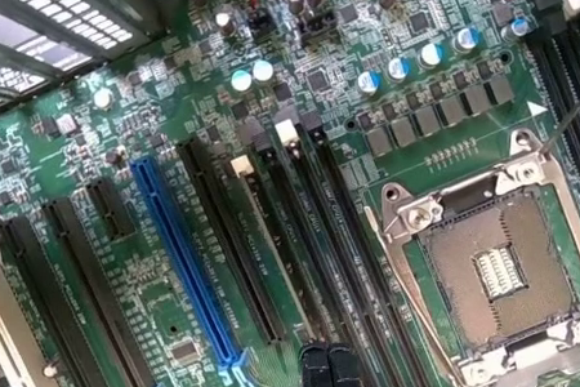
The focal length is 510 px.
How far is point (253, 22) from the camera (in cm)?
18.7
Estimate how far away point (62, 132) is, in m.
0.209
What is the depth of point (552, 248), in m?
0.205
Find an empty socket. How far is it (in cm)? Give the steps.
Pixel: (500, 275)
Opposite edges: (476, 210), (523, 333)
Size in the image = sqrt((523 - 476)^2 + (333 - 210)^2) = 132 px
Real size: about 5.5 cm
Depth = focal length * real size / size in the image = 510 * 5.5 / 132 = 21.2 cm
